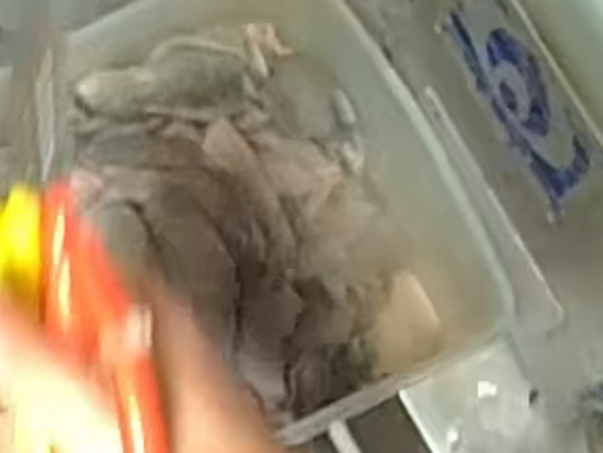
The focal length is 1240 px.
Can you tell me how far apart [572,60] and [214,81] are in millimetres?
255

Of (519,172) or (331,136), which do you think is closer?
(519,172)

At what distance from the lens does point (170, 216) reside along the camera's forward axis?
1.868 ft

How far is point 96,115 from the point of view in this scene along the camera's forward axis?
66.1 cm

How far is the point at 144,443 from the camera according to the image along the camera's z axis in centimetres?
31.3

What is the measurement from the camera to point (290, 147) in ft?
2.186

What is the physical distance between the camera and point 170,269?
559 mm

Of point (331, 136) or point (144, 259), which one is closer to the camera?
point (144, 259)

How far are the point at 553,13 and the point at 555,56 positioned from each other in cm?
1.6

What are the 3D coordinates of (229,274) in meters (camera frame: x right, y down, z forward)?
(-0.033, 0.022, 0.569)

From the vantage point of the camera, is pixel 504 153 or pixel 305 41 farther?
pixel 305 41

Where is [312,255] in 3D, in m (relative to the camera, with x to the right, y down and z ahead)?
(0.005, 0.015, 0.654)

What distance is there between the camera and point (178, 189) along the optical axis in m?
0.583

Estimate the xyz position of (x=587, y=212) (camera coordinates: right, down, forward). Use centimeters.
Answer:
(11.1, -0.5, 49.1)

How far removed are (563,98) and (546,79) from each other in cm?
1.0

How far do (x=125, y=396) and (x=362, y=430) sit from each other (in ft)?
1.240

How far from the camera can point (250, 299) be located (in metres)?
0.594

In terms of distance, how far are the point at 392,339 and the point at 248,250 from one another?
135 mm

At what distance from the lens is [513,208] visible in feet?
1.859

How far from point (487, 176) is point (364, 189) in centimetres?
11.1

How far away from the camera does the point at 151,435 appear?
1.029 ft
